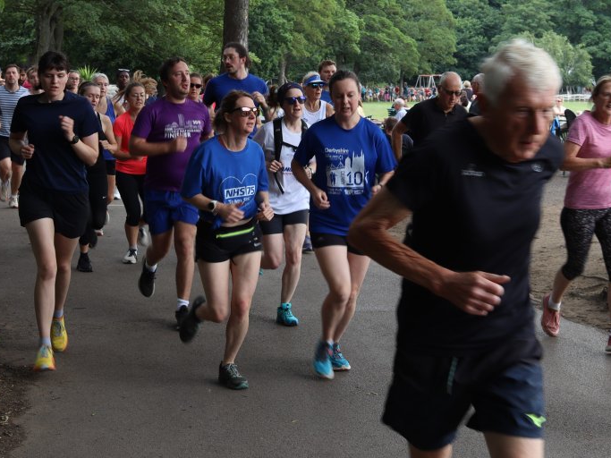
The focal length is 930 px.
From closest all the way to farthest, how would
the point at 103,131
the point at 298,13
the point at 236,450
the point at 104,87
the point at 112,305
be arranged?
the point at 236,450, the point at 112,305, the point at 103,131, the point at 104,87, the point at 298,13

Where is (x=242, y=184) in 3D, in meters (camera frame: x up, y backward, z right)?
(0.30, -6.22, -0.42)

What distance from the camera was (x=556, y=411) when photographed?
580cm

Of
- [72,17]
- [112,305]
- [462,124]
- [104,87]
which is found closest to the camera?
[462,124]

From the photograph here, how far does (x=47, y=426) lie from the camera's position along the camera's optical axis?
5369mm

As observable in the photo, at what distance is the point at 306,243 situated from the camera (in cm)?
1151

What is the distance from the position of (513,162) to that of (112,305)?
5.97 m

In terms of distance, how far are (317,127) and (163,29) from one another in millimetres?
30960

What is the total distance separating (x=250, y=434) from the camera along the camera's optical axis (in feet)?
17.4

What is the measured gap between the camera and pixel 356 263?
650cm

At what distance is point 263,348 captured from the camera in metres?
7.17

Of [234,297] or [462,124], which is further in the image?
[234,297]

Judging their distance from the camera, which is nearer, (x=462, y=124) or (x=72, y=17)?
(x=462, y=124)

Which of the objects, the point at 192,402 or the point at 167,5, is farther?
the point at 167,5

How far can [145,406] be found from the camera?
5771mm

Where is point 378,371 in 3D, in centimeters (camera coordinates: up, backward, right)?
(-101, -657, 52)

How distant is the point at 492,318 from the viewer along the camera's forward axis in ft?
10.6

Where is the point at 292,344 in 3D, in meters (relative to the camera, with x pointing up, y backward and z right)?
(-0.91, -7.30, -0.10)

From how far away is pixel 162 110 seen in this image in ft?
24.9

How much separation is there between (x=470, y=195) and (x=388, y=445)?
2.44m

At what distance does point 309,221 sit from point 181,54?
33.6 meters

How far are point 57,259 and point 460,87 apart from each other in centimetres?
397

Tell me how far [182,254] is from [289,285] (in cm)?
94
